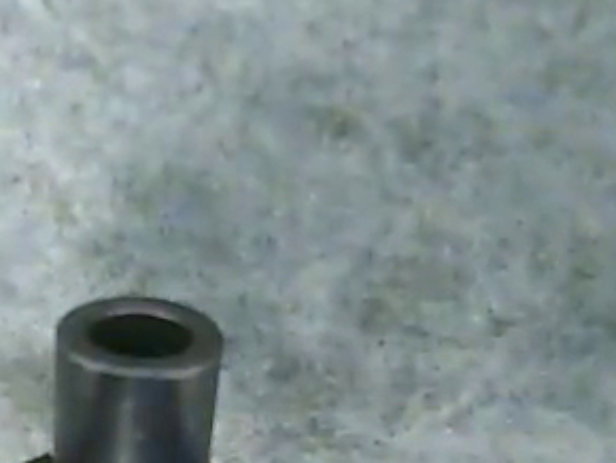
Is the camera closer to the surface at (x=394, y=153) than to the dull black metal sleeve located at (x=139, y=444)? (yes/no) No
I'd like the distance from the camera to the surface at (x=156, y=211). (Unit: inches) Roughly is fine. I'd estimate 5 in.
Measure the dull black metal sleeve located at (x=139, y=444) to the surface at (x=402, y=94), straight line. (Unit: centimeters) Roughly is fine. Around 6 cm, point to point.
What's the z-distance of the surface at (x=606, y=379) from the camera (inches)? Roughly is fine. 6 in or so.
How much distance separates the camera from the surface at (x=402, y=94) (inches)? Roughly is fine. The depth is 5 in.
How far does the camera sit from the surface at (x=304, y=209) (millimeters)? About 133 mm.
